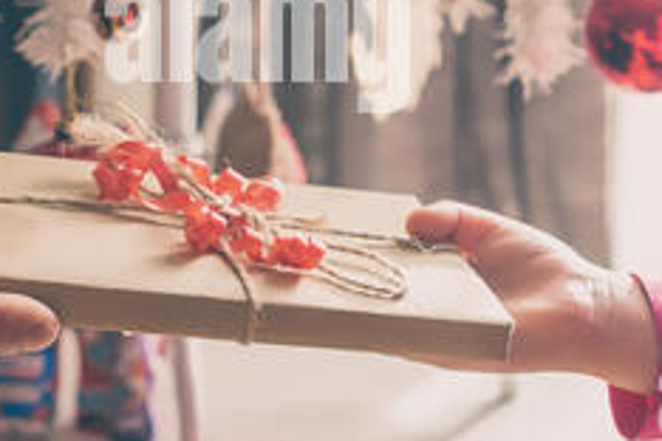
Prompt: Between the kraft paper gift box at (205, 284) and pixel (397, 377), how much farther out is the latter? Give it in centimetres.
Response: ~68.5 cm.

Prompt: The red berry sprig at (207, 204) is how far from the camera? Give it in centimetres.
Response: ~77.4 cm.

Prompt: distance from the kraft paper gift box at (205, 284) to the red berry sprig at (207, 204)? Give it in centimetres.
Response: ~6.2 cm.

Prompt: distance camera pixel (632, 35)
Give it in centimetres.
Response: ~92.2 cm.

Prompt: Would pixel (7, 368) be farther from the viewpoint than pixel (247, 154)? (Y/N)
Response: Y.

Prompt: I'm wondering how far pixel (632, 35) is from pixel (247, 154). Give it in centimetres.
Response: ~24.3 cm.

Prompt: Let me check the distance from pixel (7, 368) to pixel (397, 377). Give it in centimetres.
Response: ~30.6 cm.

